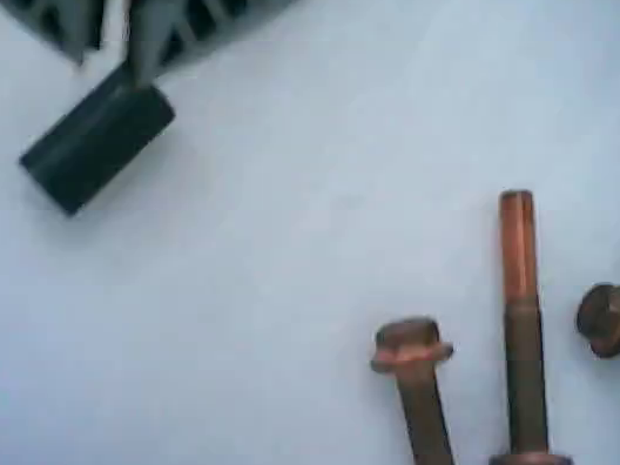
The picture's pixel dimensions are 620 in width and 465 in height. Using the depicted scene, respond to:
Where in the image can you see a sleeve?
(98, 147)

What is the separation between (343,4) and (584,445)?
26.8 centimetres

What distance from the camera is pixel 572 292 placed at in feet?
0.927

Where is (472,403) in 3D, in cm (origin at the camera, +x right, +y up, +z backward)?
(8.6, -9.0, -27.8)

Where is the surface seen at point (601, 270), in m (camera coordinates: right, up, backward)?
(0.155, -0.020, -0.283)

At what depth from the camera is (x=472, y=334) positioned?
0.281 meters

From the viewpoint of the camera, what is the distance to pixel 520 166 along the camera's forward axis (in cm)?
28.8

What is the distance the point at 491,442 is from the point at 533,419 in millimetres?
27

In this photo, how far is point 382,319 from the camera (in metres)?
0.284

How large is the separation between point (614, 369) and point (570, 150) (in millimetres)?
118

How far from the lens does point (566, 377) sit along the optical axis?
0.279 m

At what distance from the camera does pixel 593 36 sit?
0.294 metres

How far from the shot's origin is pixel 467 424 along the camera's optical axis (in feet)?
0.910

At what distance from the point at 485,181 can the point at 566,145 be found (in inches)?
1.88

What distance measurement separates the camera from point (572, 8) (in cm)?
29.5
